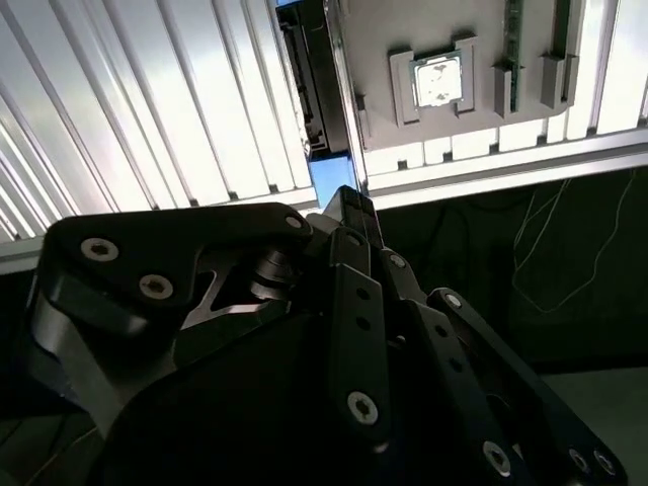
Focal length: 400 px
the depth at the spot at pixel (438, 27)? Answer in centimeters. About 28.9 centimeters.
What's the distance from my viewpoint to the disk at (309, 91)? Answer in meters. Somewhere near 0.176 meters.
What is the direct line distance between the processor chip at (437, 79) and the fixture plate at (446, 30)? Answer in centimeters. Just about 3.4 centimeters.
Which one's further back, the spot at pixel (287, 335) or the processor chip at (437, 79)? The processor chip at (437, 79) lies farther out.
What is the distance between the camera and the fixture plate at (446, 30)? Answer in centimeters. Maybe 29.0 centimeters.
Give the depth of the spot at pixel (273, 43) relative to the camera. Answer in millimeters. Somewhere near 306 millimeters.
